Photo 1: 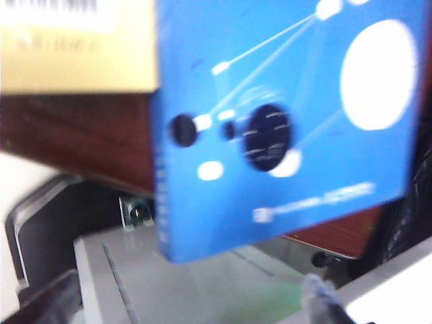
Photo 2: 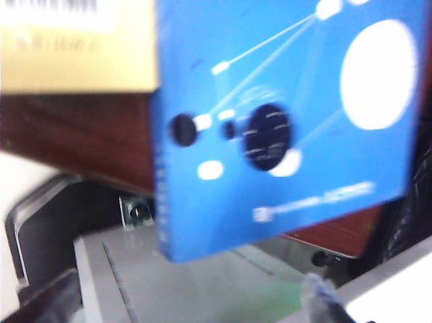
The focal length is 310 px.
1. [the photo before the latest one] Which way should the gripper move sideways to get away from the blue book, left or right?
left
